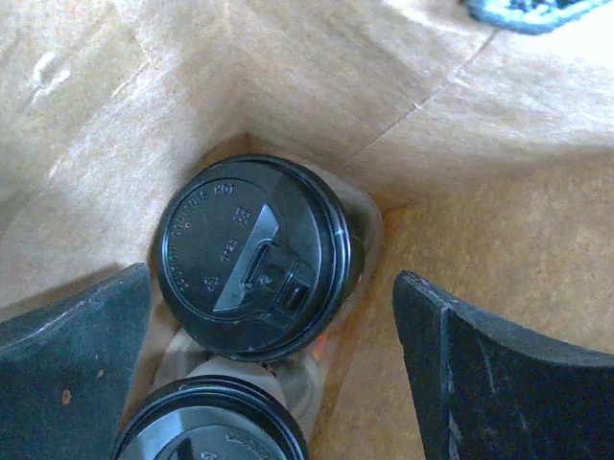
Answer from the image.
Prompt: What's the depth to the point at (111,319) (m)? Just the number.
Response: 0.114

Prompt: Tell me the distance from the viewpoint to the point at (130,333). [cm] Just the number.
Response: 12.7

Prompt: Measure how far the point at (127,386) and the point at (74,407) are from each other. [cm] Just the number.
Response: 3.1

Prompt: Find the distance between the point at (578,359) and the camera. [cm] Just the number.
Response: 6.8

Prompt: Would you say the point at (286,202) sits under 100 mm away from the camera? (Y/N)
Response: N

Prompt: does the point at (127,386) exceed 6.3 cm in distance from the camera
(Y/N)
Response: Y

